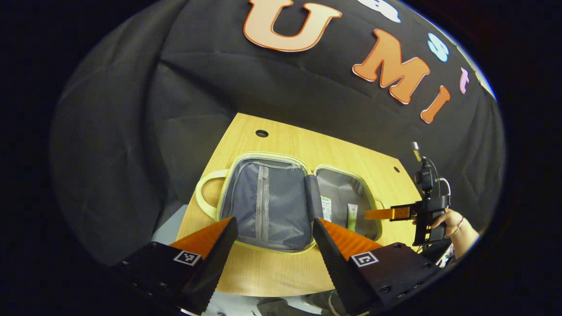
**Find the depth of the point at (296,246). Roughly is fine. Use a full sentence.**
The z-distance from the camera to the point at (296,246) is 30 cm.

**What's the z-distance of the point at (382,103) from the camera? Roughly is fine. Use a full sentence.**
The point at (382,103) has a depth from the camera of 57 cm.

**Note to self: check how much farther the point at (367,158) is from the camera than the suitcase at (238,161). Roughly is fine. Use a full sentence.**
How much farther the point at (367,158) is than the suitcase at (238,161) from the camera: 36 cm.

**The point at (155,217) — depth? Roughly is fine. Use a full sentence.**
The distance between the lens and the point at (155,217) is 71 cm.

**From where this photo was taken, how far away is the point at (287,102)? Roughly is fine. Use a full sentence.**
The point at (287,102) is at a depth of 66 cm.

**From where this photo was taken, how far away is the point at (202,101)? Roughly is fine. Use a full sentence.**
Relative to the camera, the point at (202,101) sits at a depth of 64 cm.

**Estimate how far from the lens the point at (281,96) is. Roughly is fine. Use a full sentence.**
The point at (281,96) appears at a camera distance of 63 cm.

